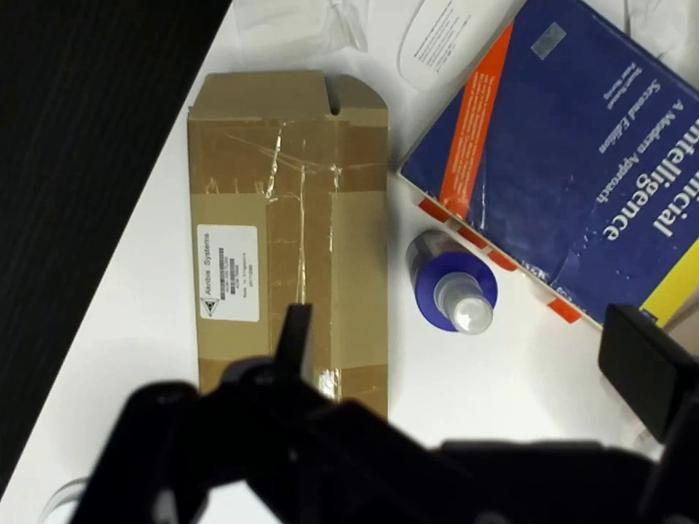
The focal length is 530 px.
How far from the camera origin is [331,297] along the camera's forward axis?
1.351 ft

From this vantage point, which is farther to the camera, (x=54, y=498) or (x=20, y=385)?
(x=20, y=385)

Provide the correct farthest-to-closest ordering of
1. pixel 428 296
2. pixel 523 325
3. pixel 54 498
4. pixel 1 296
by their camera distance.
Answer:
pixel 1 296, pixel 523 325, pixel 54 498, pixel 428 296

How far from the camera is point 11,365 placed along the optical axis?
4.592 feet

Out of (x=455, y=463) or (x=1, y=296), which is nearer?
(x=455, y=463)

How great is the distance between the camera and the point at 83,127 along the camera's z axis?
1278 mm

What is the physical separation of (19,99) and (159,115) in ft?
1.117

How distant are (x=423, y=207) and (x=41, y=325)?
1278 mm

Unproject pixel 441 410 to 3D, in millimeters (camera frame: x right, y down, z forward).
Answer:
(84, 135, 486)

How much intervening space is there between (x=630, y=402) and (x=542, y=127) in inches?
12.01

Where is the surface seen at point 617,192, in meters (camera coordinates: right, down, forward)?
(0.206, -0.053, 0.408)

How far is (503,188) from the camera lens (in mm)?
411

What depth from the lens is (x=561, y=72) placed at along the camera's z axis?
0.399 metres

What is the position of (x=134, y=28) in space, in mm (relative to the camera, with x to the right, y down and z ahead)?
(-494, -536, 1234)

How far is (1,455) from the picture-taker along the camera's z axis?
1.460 metres

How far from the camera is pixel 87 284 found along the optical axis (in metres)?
1.346

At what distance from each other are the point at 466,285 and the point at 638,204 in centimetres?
20.4

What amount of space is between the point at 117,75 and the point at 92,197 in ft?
0.970

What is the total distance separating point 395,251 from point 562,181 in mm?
147

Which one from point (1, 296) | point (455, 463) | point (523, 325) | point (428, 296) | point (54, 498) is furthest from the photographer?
point (1, 296)

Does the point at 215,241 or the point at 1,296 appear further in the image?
the point at 1,296

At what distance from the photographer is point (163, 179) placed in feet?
1.528

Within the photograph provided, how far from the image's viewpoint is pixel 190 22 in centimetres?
122.3
